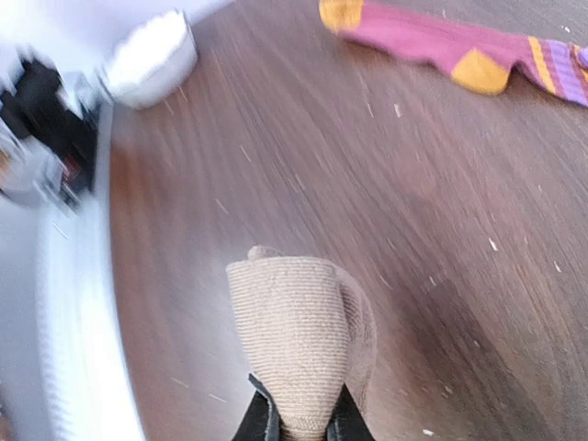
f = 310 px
The spot at <354, 77> appears at a camera distance of 248 mm.
The spot at <523, 138> appears at a camera distance of 181 mm.
The spot at <490, 66> appears at a camera distance of 198 mm.
The spot at <366, 271> appears at a camera distance of 185 mm.
The spot at <369, 209> appears at a camera distance of 199 mm.
The spot at <301, 135> appears at a camera distance of 240 mm.
The spot at <151, 114> appears at a camera distance of 326 mm.
